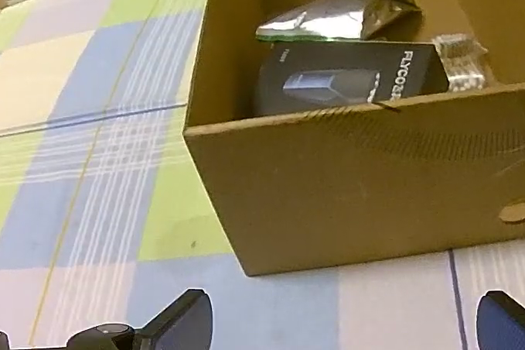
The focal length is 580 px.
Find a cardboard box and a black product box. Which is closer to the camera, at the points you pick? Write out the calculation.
Cardboard box: pixel (425, 173), depth ≈ 31.4 cm
Black product box: pixel (301, 76), depth ≈ 39.6 cm
Comparison: 31.4 < 39.6
Answer: cardboard box
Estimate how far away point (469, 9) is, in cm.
53.2
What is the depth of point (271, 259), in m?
0.358
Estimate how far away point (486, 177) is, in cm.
31.9
